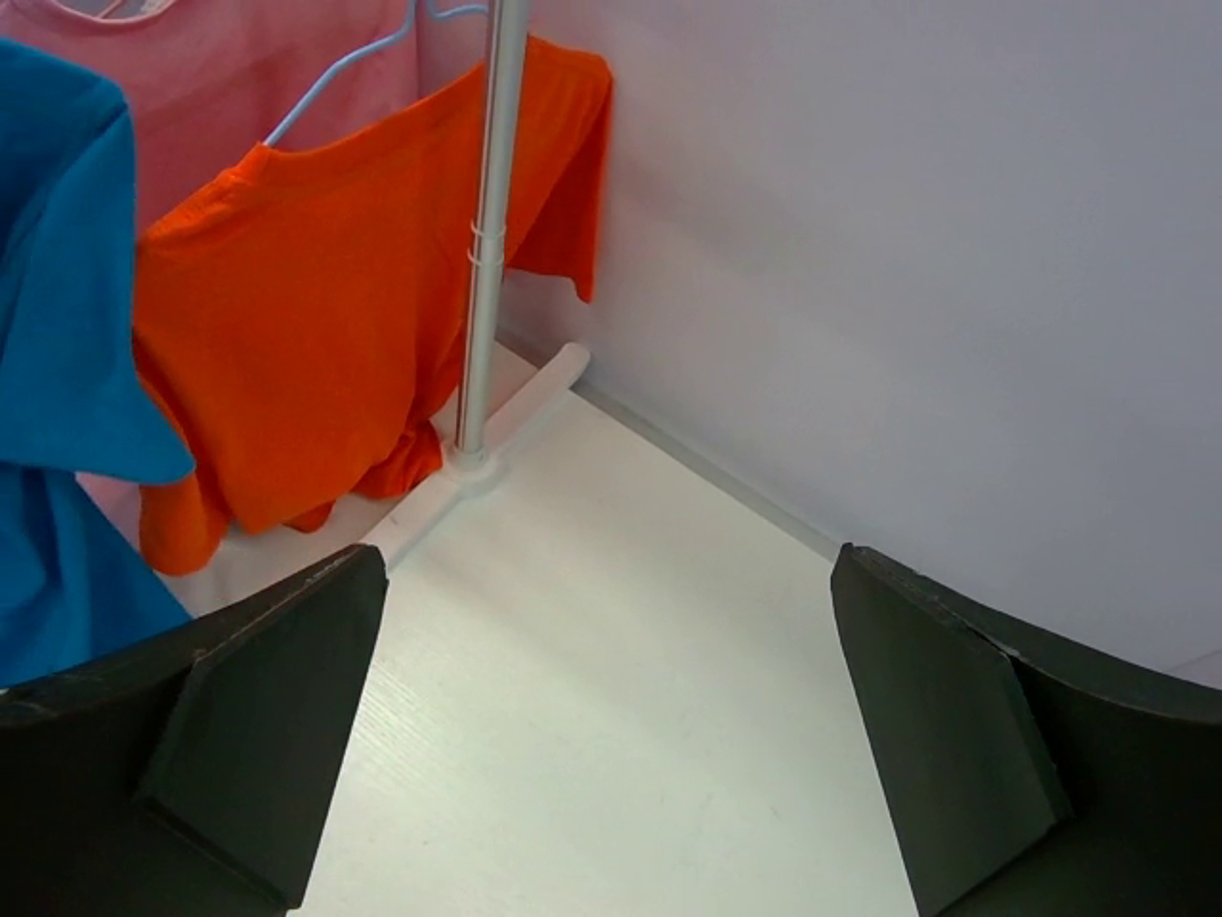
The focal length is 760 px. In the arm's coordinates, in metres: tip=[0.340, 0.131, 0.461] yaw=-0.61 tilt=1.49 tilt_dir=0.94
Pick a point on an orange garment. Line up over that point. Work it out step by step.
Orange garment: at (302, 287)
Spot straight below the gripper: (442, 871)
Gap right in the image ≈ -0.134 m
Gap up in the image ≈ 0.267 m
Image right, in the arm's axes = (cos(yaw), sin(yaw)) = (cos(-0.61), sin(-0.61)) = (0.820, -0.573)
Image up, in the arm's axes = (-sin(yaw), cos(yaw)) = (0.573, 0.820)
Move = gap right × image right + gap up × image up = -0.134 × (0.820, -0.573) + 0.267 × (0.573, 0.820) = (0.043, 0.296) m
Goal = tip + move = (0.340, 0.131) + (0.043, 0.296) = (0.383, 0.427) m
Distance to move = √(0.043² + 0.296²) = 0.299 m
Lined up to begin with (within 0.02 m)? 0.299 ≥ 0.02, so no
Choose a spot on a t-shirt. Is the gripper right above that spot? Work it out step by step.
T-shirt: at (83, 597)
Spot straight below the gripper: (442, 871)
Gap right in the image ≈ -0.241 m
Gap up in the image ≈ 0.125 m
Image right, in the arm's axes = (cos(yaw), sin(yaw)) = (cos(-0.61), sin(-0.61)) = (0.820, -0.573)
Image up, in the arm's axes = (-sin(yaw), cos(yaw)) = (0.573, 0.820)
Move = gap right × image right + gap up × image up = -0.241 × (0.820, -0.573) + 0.125 × (0.573, 0.820) = (-0.126, 0.241) m
Goal = tip + move = (0.340, 0.131) + (-0.126, 0.241) = (0.214, 0.372) m
Distance to move = √((-0.126)² + 0.241²) = 0.272 m
Lined up (within 0.02 m)? 0.272 ≥ 0.02, so no
